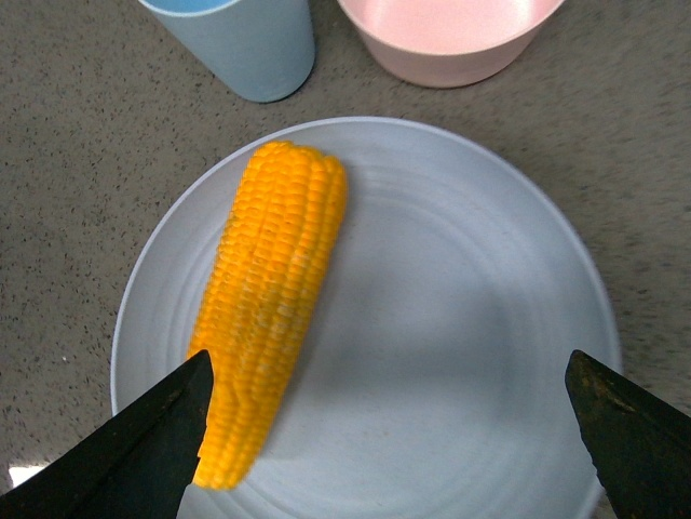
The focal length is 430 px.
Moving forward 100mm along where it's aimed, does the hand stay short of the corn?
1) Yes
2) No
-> 2
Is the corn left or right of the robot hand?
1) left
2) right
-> 1
